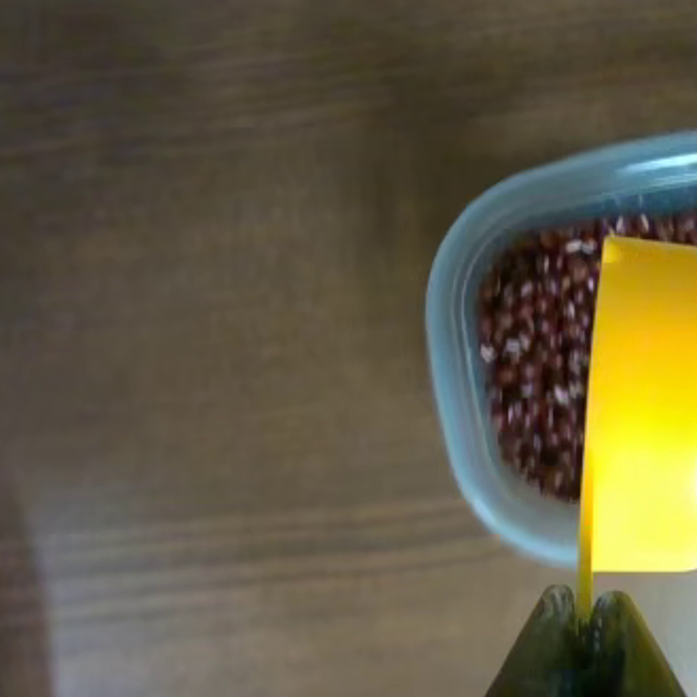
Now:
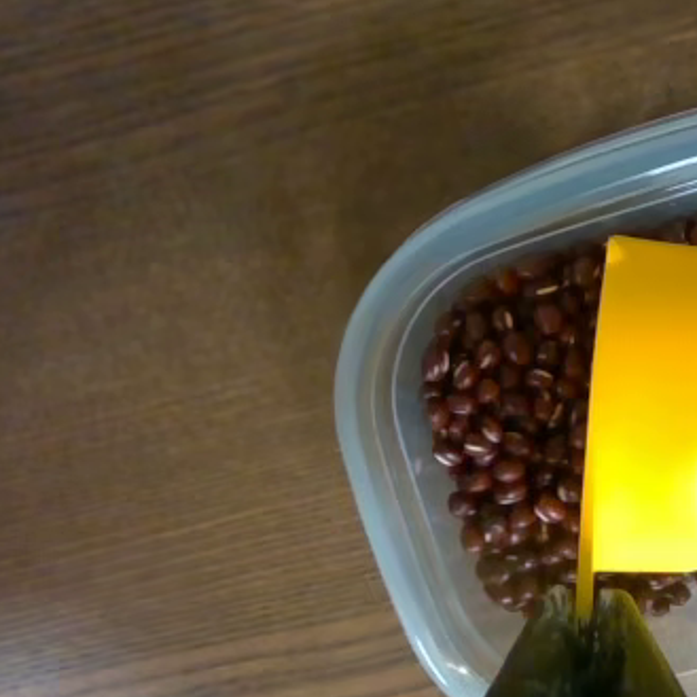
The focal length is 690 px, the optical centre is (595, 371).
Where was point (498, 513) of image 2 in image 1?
[519, 399]
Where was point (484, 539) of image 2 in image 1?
[506, 416]
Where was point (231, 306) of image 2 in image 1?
[330, 247]
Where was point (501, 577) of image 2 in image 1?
[514, 446]
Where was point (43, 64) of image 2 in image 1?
[223, 57]
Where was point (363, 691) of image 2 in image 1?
[382, 565]
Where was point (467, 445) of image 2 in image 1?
[505, 348]
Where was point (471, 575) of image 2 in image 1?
[495, 441]
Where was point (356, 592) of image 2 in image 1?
[390, 482]
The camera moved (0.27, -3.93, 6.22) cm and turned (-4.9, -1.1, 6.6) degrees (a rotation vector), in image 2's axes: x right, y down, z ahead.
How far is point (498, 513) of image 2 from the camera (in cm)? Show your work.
In image 1: (519, 399)
Lens distortion: small
Without the rotation = (519, 399) rotated by (4.9, 1.1, -6.6) degrees = (533, 348)
Disparity in y = 348 - 513 = -165 px
Pixels from centre = 348 - 371 = -23 px
Depth = (focal length * move down - pixels from centre * move ahead) / disparity = (690 * (-3.93) - (-23) * 6.22) / (-165) = (-2711.7 - (-143.06)) / (-165) = -2568.64 / (-165) = 15.6 cm
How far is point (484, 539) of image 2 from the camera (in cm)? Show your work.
In image 1: (506, 416)
Lens distortion: small
Without the rotation = (506, 416) rotated by (4.9, 1.1, -6.6) degrees = (522, 366)
Disparity in y = 366 - 539 = -173 px
Pixels from centre = 366 - 371 = -5 px
Depth = (focal length * move down - pixels from centre * move ahead) / disparity = (690 * (-3.93) - (-5) * 6.22) / (-173) = (-2711.7 - (-31.1)) / (-173) = -2680.6 / (-173) = 15.5 cm
